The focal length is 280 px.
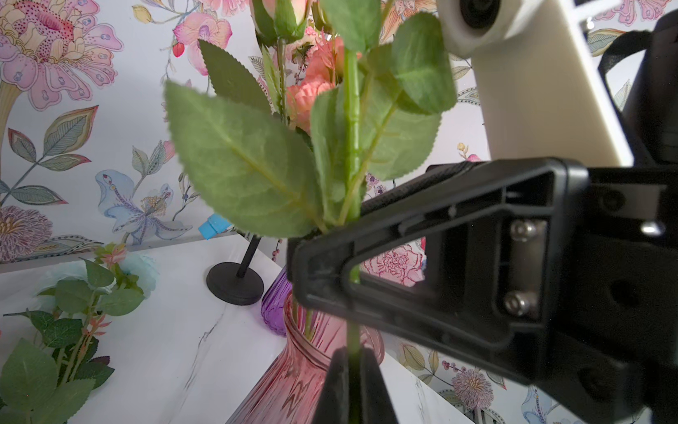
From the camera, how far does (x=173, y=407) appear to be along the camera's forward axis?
33.9 cm

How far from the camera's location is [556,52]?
0.078m

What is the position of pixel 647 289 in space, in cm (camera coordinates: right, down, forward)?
(7.3, 1.7, 6.1)

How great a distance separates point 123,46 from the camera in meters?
0.398

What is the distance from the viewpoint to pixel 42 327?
1.023 feet

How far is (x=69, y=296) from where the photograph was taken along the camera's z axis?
0.339 metres

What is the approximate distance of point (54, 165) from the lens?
0.400 metres

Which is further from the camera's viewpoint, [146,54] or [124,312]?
[146,54]

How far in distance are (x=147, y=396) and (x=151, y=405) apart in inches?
0.51

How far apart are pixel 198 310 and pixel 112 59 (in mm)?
366

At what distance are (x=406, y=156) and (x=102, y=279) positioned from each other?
0.434m

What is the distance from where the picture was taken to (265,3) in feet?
0.569

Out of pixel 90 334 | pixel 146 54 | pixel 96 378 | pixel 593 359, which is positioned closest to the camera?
pixel 593 359

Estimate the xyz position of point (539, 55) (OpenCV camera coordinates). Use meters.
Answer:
(0.062, -0.045, 0.081)

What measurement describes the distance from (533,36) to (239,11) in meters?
0.564

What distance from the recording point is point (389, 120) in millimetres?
84

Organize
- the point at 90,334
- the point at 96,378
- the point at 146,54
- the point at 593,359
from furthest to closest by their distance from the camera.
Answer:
the point at 146,54, the point at 90,334, the point at 96,378, the point at 593,359

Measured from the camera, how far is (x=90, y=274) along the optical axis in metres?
0.360

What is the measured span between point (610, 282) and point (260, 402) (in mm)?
271

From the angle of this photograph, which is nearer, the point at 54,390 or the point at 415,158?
the point at 415,158

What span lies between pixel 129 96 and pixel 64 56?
0.082 metres

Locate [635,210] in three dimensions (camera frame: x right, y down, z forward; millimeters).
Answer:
(73, 0, 64)
